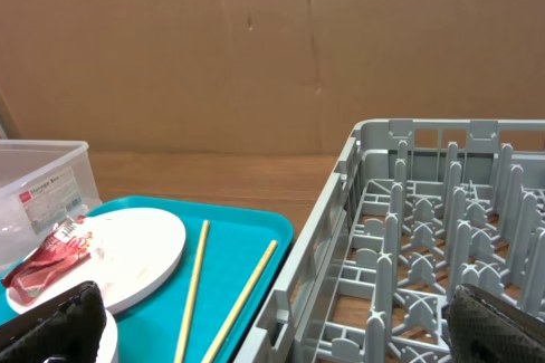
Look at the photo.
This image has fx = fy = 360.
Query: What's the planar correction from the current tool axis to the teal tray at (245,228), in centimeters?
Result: 3.9 centimeters to the left, 18.4 centimeters down
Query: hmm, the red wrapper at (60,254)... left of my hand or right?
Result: left
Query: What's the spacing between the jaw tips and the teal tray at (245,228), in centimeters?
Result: 36.2 centimeters
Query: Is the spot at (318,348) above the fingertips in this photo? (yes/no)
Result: no
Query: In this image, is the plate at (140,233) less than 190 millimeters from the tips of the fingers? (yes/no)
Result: no
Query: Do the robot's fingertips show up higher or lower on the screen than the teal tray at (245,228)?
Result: lower
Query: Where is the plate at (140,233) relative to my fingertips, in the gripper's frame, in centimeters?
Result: 17.1 centimeters to the left, 19.1 centimeters down, 30.6 centimeters forward
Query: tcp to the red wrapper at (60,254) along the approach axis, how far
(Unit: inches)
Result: 10.1 inches
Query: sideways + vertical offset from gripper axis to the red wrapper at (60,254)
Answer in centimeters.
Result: 24.3 centimeters to the left, 18.4 centimeters down
